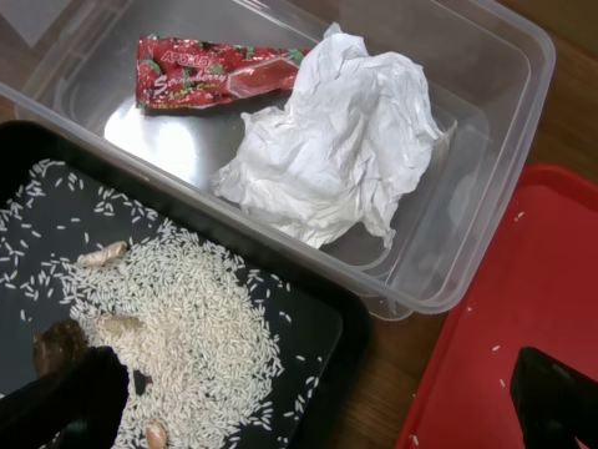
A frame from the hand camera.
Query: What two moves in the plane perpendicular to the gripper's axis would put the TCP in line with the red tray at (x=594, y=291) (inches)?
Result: To line the gripper up with the red tray at (x=594, y=291) in its own frame, it should move 8.7 inches to the right and 4.5 inches down.
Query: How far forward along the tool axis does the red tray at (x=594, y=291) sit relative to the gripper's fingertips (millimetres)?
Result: 194 millimetres or so.
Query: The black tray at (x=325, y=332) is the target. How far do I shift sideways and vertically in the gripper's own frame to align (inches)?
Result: The in-plane displacement from the gripper axis to the black tray at (x=325, y=332) amounts to 0.2 inches to the right and 4.8 inches down.
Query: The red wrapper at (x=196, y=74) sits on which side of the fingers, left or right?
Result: That's left.
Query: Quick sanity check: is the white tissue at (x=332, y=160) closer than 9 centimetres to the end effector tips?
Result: No.
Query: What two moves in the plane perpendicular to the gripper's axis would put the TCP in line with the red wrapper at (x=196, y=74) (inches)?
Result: Go 3.6 inches to the left and 1.6 inches up.
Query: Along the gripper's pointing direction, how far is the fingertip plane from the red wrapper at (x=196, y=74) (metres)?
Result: 0.249 metres along the approach axis.
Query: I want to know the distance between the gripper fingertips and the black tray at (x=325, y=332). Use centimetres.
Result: Approximately 19.6 centimetres.
